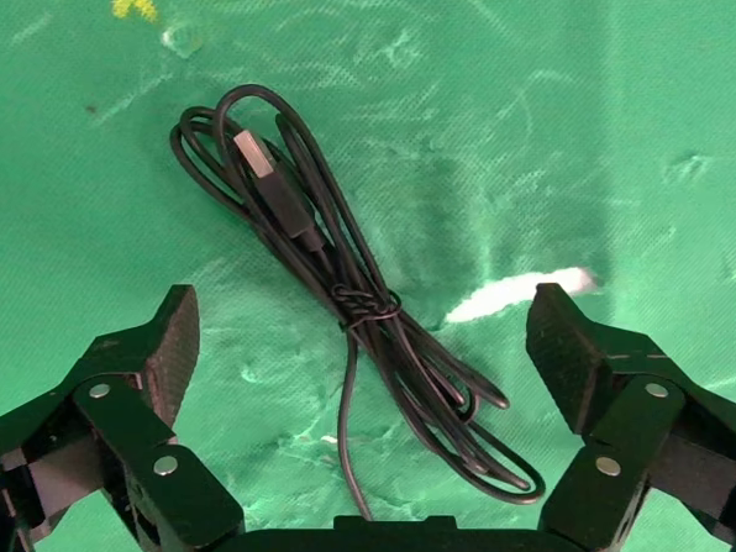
Camera-to-point (24, 385) range?
(A) 0.356 metres (B) 0.162 metres (C) 0.240 metres
Answer: B
Camera-to-point (277, 448) range?
(A) 0.175 metres (B) 0.371 metres
Answer: A
Camera-to-point (702, 301) range?
(A) 0.041 metres (B) 0.088 metres (C) 0.186 metres (D) 0.019 metres
Answer: C
Camera-to-point (425, 414) range?
(A) 0.178 metres (B) 0.652 metres (C) 0.341 metres
Answer: A
